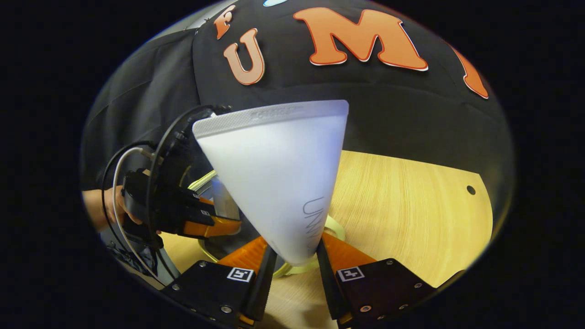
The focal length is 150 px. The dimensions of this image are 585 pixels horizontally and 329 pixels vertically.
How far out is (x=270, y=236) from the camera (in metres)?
0.087

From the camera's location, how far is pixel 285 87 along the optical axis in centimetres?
45.9

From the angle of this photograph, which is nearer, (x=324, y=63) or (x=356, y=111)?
(x=324, y=63)

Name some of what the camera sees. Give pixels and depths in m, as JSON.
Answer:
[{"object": "white tube", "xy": [279, 173], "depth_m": 0.056}]

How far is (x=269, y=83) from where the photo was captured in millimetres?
468

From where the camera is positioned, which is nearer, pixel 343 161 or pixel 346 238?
pixel 346 238

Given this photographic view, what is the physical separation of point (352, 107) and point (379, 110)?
0.091m

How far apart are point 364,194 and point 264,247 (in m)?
0.323

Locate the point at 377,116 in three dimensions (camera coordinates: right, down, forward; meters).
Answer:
(0.267, -0.194, 0.392)

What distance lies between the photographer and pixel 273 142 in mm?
49

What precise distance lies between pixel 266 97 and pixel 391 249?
68.4 centimetres

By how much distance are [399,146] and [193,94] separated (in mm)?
930

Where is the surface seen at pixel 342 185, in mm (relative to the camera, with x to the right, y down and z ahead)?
(137, 51, 405)

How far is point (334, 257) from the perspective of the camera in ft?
0.291

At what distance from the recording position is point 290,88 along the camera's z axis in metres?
0.455

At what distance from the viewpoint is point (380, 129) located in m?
0.420

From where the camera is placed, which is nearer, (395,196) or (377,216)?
(377,216)

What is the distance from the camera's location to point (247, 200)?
66mm
